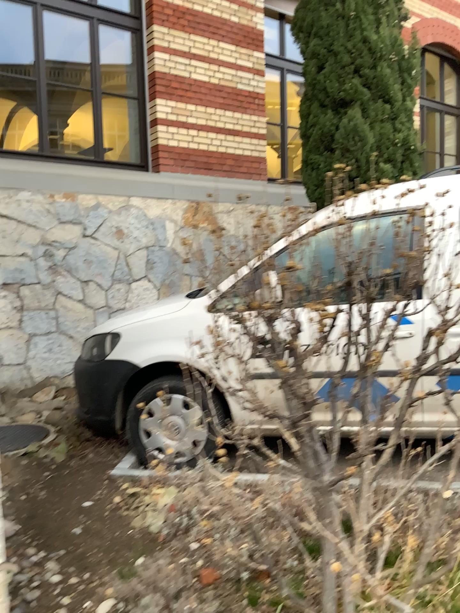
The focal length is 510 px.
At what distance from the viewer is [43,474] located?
304 cm

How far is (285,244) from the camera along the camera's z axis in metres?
1.42

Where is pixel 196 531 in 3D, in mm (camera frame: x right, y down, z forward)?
(-134, 955, 2096)

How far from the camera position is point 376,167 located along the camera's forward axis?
4973 millimetres

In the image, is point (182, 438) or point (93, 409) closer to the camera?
point (182, 438)

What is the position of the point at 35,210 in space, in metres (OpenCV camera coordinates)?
(-1.81, -0.84, 4.77)

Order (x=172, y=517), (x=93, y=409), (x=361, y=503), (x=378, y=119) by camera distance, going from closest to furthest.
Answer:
(x=361, y=503)
(x=172, y=517)
(x=93, y=409)
(x=378, y=119)

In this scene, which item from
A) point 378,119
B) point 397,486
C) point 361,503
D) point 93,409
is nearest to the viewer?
point 361,503

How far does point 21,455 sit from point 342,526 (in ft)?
7.30

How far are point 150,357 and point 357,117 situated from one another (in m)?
3.24

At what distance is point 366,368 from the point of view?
1.41m

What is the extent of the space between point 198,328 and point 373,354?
168cm

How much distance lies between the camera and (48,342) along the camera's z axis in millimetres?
4867

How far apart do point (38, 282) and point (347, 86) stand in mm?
3513

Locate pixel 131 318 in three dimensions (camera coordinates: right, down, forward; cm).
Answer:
(-62, 12, 324)

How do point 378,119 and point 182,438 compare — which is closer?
point 182,438

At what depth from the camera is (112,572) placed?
2.04 meters

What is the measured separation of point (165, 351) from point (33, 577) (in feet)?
4.50

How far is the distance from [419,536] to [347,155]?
3901mm

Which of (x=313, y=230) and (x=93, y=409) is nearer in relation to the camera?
(x=313, y=230)

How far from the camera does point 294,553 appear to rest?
1.86 m

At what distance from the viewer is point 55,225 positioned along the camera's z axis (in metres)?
4.89

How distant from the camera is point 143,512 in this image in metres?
2.43
